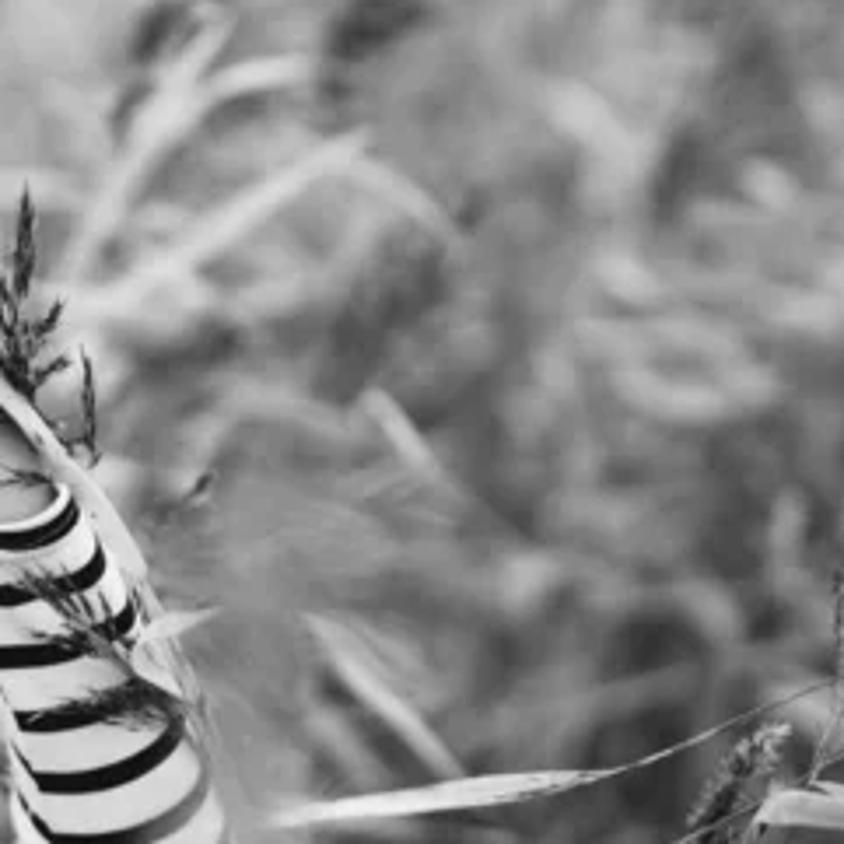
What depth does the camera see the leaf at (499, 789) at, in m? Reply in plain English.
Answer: About 1.046m.
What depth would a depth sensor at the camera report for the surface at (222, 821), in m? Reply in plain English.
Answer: It's 1.018m away.
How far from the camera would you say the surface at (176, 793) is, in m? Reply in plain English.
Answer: The depth is 0.996m.
